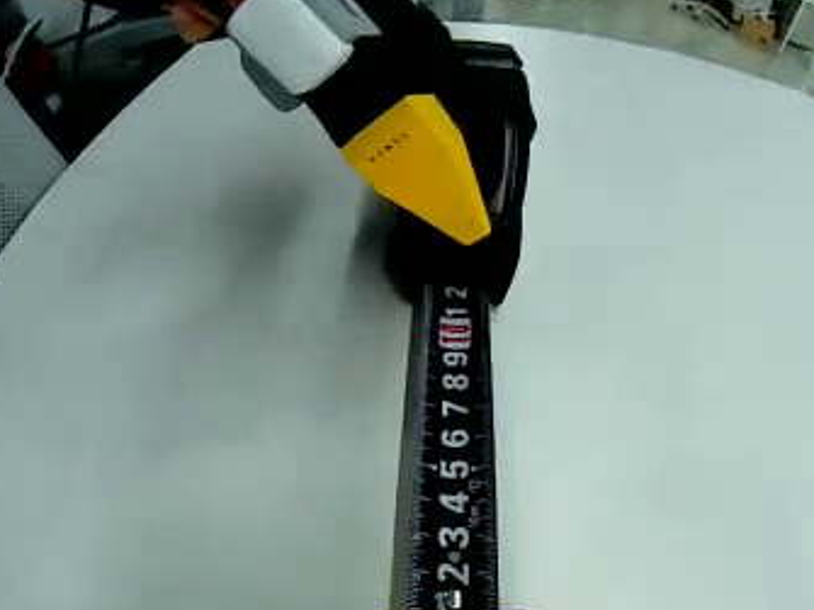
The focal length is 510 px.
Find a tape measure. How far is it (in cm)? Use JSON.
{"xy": [448, 577], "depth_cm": 11.7}
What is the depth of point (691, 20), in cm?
301.8
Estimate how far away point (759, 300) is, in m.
0.192
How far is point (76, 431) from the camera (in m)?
0.146
